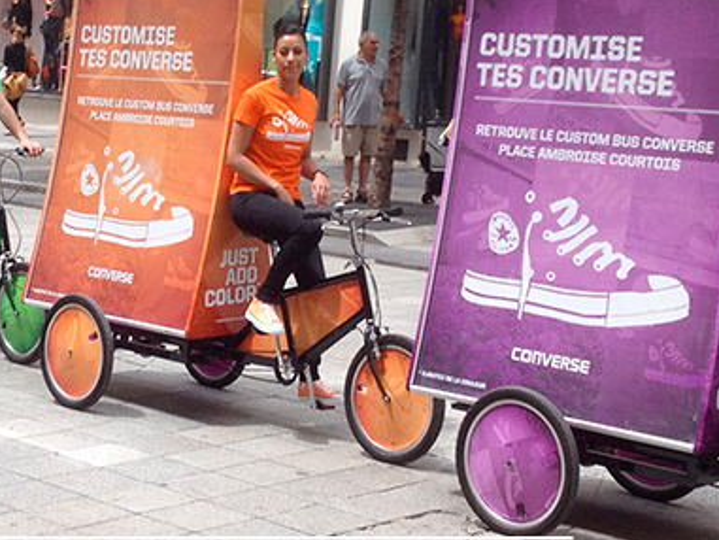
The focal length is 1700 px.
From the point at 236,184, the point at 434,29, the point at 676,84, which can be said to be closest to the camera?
the point at 676,84

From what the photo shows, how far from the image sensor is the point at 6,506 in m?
5.96

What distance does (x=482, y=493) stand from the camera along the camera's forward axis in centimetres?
613

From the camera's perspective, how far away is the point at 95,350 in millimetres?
7653

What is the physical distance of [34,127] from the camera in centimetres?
2857

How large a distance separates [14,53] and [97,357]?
18198mm

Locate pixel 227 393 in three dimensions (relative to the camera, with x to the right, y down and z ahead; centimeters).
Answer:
(-66, 62, 845)

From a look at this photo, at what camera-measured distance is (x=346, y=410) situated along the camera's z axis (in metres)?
7.28

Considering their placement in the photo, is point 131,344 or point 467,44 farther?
point 131,344

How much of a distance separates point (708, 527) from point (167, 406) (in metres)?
2.73

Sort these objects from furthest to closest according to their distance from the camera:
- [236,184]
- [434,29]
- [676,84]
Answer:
[434,29], [236,184], [676,84]

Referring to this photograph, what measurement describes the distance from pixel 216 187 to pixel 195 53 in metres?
0.71

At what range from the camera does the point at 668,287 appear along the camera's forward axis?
590 centimetres

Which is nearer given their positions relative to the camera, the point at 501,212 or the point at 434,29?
the point at 501,212

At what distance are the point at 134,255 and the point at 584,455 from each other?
2694 millimetres

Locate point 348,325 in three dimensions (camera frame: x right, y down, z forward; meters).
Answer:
(-0.05, 0.24, 7.21)

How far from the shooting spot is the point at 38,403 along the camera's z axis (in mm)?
7842

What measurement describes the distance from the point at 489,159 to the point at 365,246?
8.04m

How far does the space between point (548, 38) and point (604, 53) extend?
0.84 feet

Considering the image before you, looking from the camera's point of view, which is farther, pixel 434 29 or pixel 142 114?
pixel 434 29

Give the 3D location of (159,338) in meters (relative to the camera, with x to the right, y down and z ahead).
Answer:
(-0.92, 0.32, 7.77)

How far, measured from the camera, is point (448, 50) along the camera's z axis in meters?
23.4

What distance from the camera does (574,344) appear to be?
6087 mm
